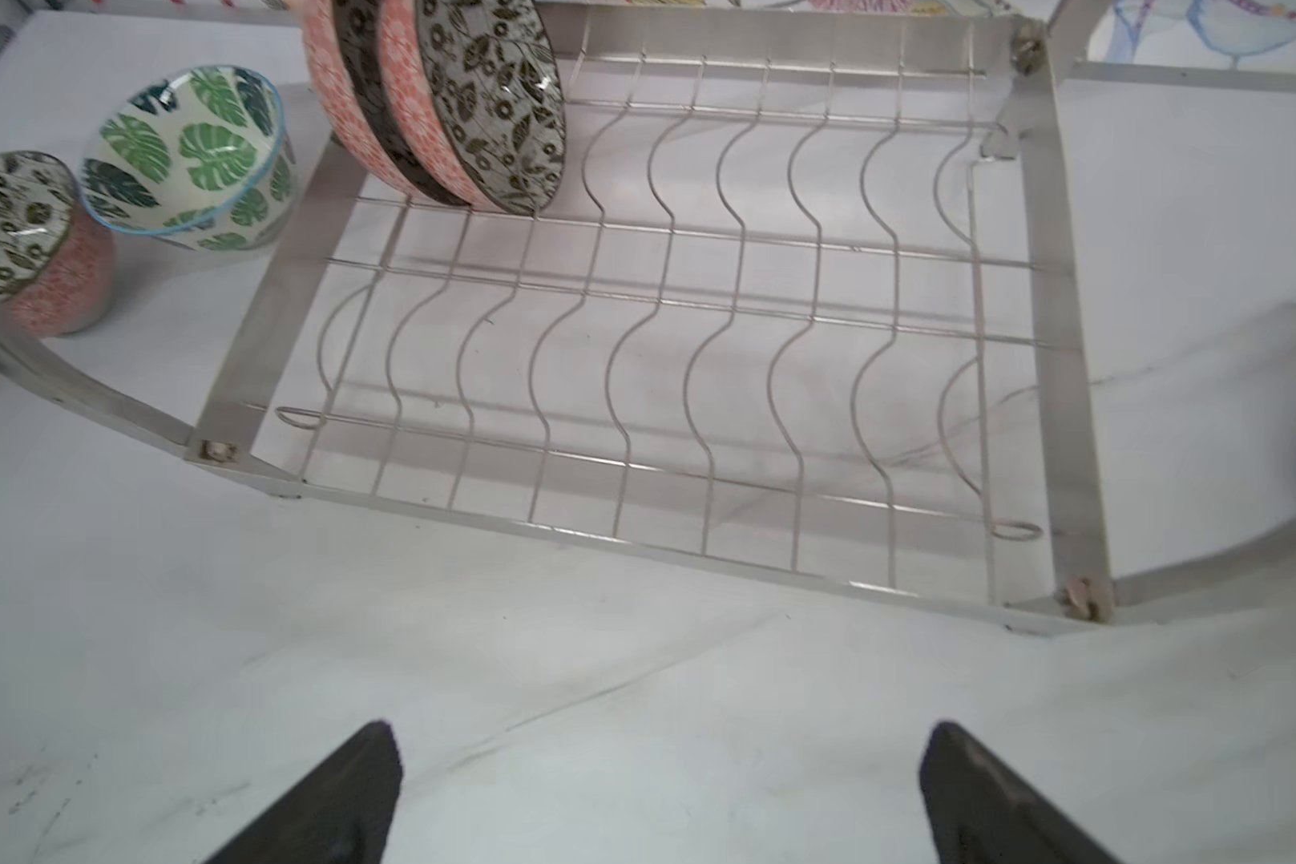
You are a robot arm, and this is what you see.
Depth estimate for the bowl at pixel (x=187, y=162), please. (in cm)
35.4 centimeters or so.
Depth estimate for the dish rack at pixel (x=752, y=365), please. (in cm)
28.5 centimeters or so.
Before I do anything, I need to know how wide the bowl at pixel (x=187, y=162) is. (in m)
roughly 0.125 meters
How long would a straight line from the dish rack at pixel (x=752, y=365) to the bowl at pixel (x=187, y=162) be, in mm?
392 millimeters
